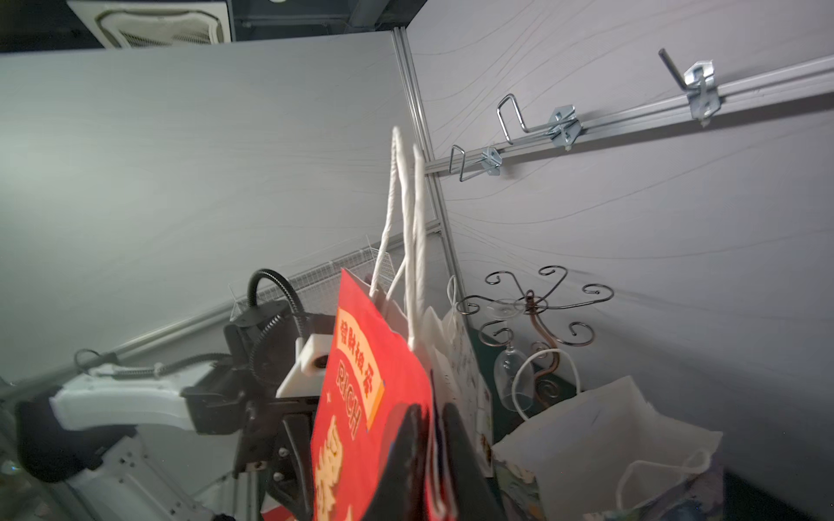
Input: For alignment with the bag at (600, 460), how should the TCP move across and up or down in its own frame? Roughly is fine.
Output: Right 9 in, down 12 in
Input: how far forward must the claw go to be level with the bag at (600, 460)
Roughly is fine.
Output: 7 in
